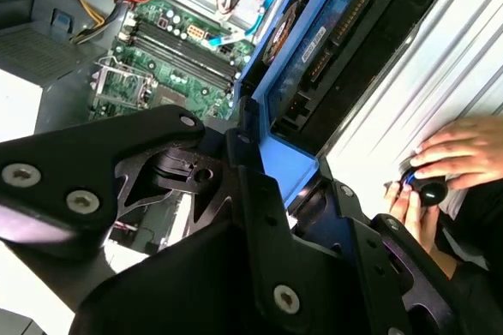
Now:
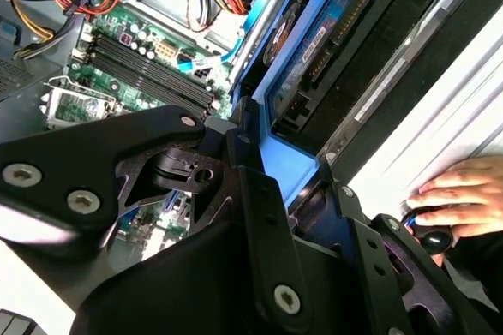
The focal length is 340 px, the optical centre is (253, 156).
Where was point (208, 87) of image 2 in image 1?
[232, 62]
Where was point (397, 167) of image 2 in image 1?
[395, 130]
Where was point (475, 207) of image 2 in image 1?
[464, 159]
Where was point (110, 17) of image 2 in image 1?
[149, 5]
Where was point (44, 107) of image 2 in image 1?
[94, 84]
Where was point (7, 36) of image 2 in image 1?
[62, 26]
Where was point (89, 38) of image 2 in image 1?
[133, 23]
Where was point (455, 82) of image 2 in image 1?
[441, 51]
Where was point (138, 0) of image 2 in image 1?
out of view
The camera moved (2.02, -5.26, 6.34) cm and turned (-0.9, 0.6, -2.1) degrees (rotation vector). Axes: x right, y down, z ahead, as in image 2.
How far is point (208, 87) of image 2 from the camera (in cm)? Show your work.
Same point in image 1: (232, 62)
Lens distortion: small
With the camera's turn undone = (232, 62) rotated by (0.9, -0.6, 2.1) degrees = (232, 55)
Disparity in y = 55 - 87 = -32 px
Pixels from centre = 55 - 156 = -101 px
Depth = (focal length * move down - pixels from centre * move ahead) / disparity = (340 * (-5.26) - (-101) * 6.34) / (-32) = (-1788.4 - (-640.34)) / (-32) = -1148.06 / (-32) = 35.9 cm
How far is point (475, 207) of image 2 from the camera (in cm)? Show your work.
Same point in image 1: (464, 159)
Lens distortion: small
With the camera's turn undone = (464, 159) rotated by (0.9, -0.6, 2.1) degrees = (459, 161)
Disparity in y = 161 - 207 = -46 px
Pixels from centre = 161 - 156 = 5 px
Depth = (focal length * move down - pixels from centre * move ahead) / disparity = (340 * (-5.26) - 5 * 6.34) / (-46) = (-1788.4 - 31.7) / (-46) = -1820.1 / (-46) = 39.6 cm
